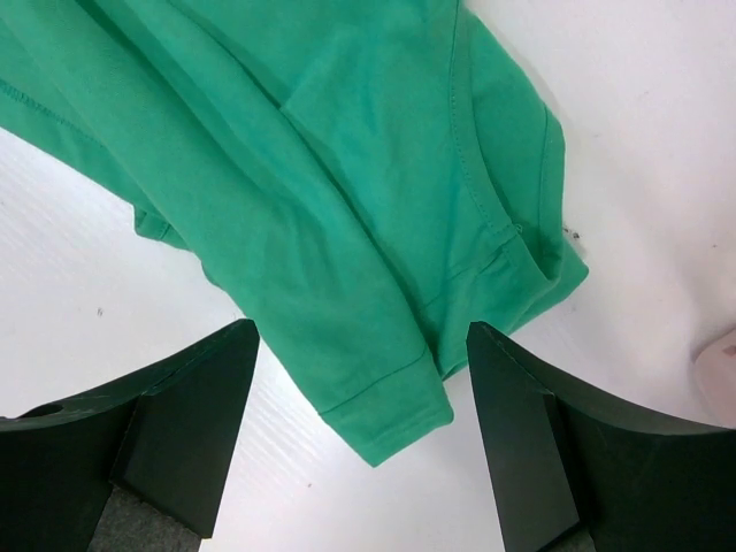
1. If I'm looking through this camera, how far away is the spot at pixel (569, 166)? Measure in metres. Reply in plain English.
Maybe 0.209 meters.
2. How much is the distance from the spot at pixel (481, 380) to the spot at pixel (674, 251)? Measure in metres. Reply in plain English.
It comes to 0.157 meters.
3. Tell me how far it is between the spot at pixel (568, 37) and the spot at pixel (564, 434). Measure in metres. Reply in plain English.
The distance is about 0.179 meters.
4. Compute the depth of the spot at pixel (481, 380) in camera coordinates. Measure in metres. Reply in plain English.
0.131 meters from the camera.
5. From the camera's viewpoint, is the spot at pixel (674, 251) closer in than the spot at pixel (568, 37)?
no
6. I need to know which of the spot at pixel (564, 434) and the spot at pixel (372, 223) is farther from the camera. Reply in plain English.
The spot at pixel (372, 223) is farther.
